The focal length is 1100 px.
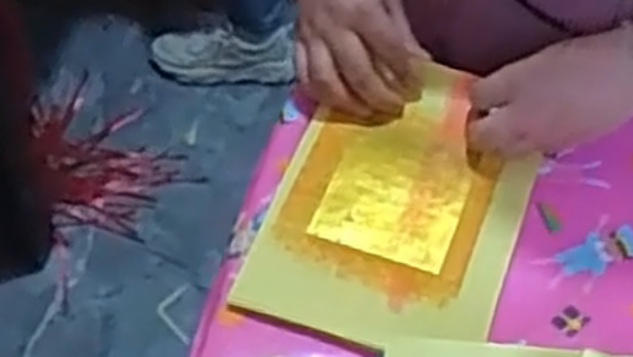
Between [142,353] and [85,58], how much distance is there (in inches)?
22.39

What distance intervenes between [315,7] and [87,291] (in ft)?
3.009

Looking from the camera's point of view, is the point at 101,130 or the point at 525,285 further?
the point at 101,130

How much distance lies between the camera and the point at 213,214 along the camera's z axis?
165.1 cm

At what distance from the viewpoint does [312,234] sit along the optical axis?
2.347 ft

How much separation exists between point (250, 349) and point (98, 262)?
0.976 metres

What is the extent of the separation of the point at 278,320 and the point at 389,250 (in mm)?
86

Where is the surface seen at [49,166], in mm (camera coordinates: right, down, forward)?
(-399, -18, 1700)

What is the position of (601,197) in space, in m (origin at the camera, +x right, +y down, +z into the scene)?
(0.197, 0.013, 0.749)

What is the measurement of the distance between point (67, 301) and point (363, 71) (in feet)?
3.026

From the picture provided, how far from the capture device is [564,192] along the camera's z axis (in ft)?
2.452

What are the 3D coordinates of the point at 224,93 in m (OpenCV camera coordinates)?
(-0.148, -0.139, 1.808)

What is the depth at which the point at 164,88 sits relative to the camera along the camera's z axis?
6.028ft

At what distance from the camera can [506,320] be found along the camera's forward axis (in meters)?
0.695

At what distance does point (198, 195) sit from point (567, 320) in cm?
104.3

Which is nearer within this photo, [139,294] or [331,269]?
[331,269]

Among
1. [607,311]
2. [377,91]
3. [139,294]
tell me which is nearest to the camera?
[607,311]

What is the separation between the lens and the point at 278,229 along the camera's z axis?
0.720m

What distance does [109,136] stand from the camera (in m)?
1.741

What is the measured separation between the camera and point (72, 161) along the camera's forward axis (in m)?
1.690

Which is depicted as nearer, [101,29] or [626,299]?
[626,299]

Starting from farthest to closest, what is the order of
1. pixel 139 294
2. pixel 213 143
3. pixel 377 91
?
pixel 213 143
pixel 139 294
pixel 377 91

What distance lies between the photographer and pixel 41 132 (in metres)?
1.696
